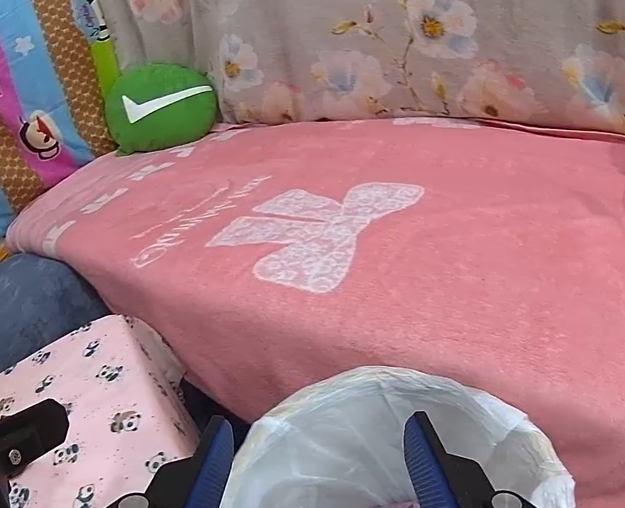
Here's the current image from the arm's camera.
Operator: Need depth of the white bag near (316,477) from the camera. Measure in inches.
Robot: Roughly 13.1 inches.
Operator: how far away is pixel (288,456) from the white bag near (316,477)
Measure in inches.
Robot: Roughly 2.0 inches.
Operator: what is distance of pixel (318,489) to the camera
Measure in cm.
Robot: Roughly 34.6 centimeters.
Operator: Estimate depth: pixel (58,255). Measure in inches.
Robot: Roughly 28.8 inches.
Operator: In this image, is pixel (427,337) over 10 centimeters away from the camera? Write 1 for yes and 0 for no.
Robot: 1
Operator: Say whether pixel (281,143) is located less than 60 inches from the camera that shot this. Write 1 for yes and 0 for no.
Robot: 1
